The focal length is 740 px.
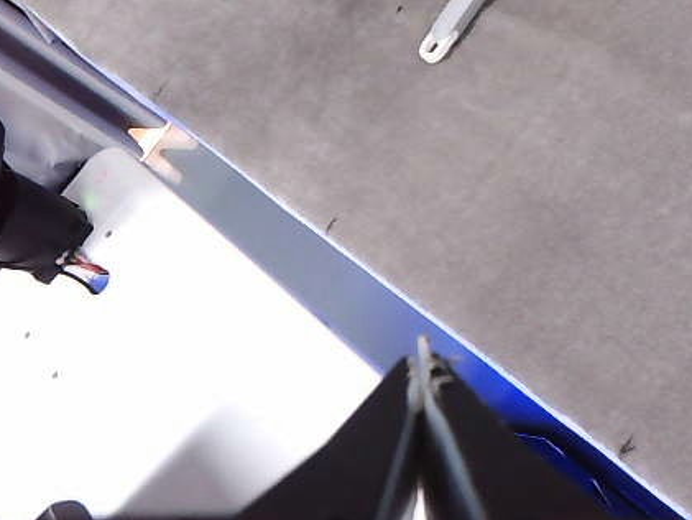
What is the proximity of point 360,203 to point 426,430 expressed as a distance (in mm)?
346

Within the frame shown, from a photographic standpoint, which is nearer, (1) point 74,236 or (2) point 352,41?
(2) point 352,41

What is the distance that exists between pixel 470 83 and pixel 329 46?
120 mm

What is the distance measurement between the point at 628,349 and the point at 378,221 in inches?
6.51

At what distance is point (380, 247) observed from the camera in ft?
1.42

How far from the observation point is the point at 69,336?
599 millimetres

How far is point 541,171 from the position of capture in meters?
0.40

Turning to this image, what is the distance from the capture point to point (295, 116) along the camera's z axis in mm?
507

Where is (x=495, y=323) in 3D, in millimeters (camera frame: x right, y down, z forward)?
(77, 33, 380)

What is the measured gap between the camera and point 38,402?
1.903ft

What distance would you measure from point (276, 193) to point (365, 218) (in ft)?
0.24

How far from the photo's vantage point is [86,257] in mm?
652

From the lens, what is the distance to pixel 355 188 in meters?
0.46

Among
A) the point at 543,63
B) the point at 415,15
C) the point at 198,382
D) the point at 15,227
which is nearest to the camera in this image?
the point at 543,63

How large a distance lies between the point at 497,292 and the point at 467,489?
0.31 m

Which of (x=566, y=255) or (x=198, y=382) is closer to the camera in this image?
(x=566, y=255)

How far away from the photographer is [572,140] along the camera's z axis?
0.39 meters

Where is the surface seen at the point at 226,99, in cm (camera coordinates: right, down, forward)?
(-8.7, -11.7, 54.8)

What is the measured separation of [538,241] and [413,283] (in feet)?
0.24

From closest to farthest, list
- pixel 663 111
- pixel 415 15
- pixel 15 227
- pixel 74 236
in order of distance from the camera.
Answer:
pixel 663 111
pixel 415 15
pixel 15 227
pixel 74 236

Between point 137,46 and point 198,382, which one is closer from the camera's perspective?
point 198,382

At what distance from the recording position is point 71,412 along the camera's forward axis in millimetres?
554

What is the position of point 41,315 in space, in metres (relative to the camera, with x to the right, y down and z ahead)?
(-0.245, 0.044, 0.636)
